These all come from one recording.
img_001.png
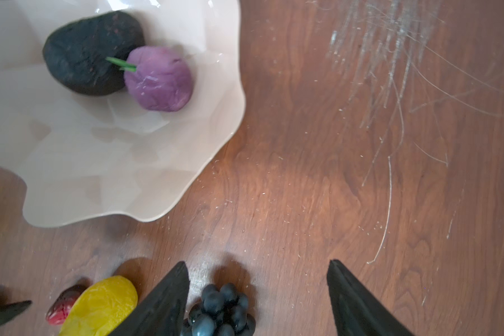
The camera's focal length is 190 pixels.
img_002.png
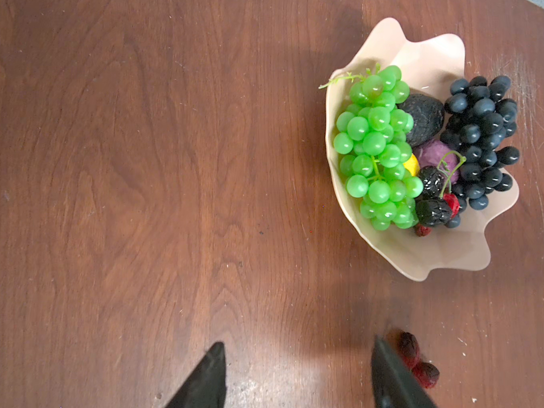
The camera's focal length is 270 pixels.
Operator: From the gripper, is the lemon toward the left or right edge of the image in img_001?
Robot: left
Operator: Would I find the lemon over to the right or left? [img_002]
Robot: right
